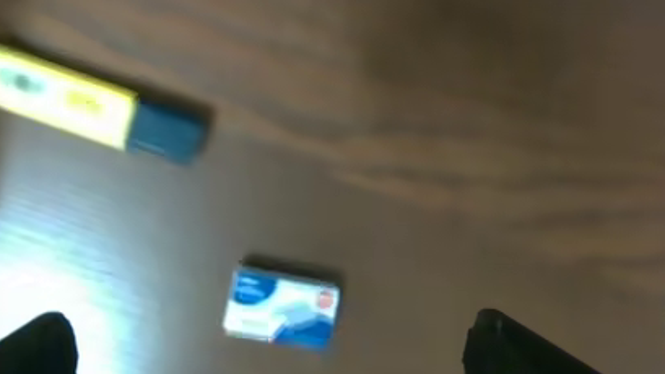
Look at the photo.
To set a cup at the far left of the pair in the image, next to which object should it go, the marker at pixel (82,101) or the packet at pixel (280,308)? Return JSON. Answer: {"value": "the marker"}
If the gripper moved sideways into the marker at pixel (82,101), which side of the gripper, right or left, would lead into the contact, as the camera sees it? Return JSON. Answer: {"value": "left"}
